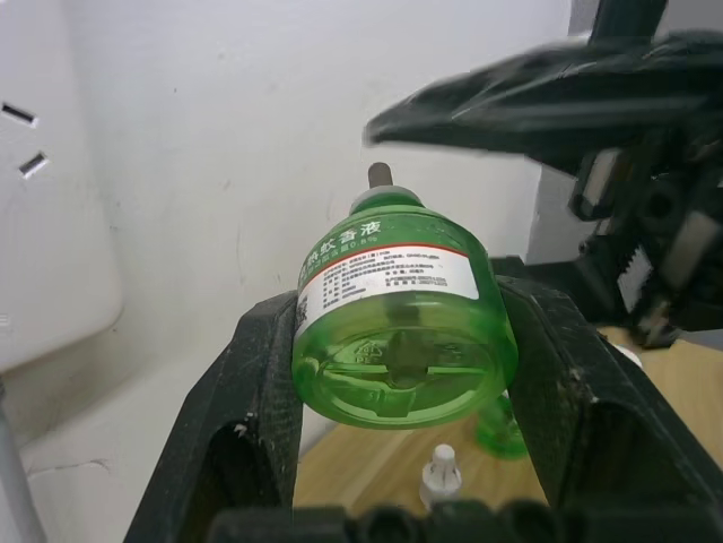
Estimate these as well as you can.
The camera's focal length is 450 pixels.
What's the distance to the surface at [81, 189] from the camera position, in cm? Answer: Roughly 14.5cm from the viewpoint.
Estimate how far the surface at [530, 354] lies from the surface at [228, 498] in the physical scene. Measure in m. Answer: Around 0.052m.
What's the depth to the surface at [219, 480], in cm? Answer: That's 6.0cm.
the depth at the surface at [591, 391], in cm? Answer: Maybe 6.0cm.
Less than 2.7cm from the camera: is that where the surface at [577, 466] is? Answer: no
